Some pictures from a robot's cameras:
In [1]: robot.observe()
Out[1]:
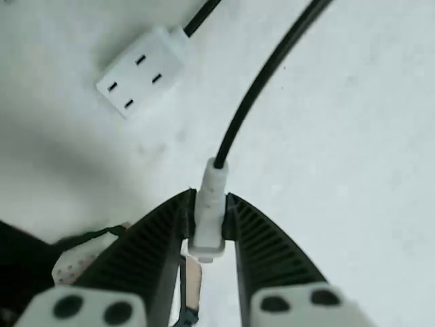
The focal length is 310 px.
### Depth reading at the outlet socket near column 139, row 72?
Approx. 16.6 centimeters.

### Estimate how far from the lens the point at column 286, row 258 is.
Approx. 9.5 centimeters.

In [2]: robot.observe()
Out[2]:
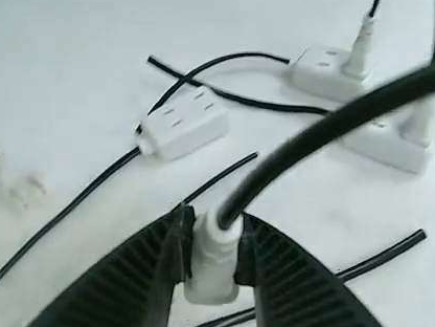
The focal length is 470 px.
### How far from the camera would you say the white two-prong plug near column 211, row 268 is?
Approx. 12.5 centimeters.

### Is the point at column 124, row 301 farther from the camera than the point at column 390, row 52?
No.

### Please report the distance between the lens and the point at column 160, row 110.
Approx. 29.4 centimeters.

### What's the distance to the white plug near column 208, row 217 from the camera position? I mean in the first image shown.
Approx. 12.6 centimeters.

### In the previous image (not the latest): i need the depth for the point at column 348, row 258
Approx. 24.2 centimeters.

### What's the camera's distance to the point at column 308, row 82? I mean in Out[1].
Approx. 18.4 centimeters.

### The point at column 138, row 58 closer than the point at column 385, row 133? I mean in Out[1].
Yes.

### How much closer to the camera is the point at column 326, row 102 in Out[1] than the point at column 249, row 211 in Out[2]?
7.2 centimeters.

